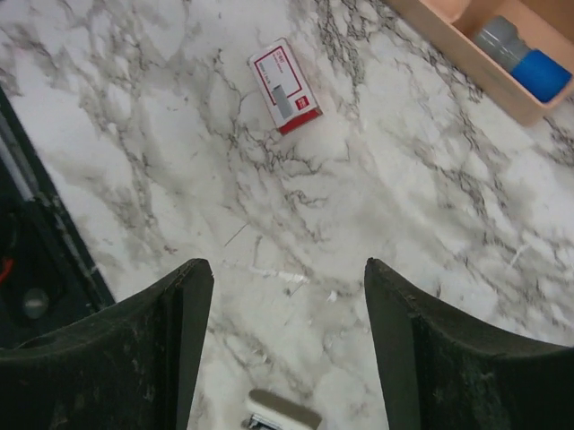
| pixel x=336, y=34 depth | 31.8 centimetres |
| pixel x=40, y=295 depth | 39.2 centimetres |
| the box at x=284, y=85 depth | 31.3 centimetres |
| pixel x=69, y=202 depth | 39.7 centimetres |
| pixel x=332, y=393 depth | 29.7 centimetres |
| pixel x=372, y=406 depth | 28.7 centimetres |
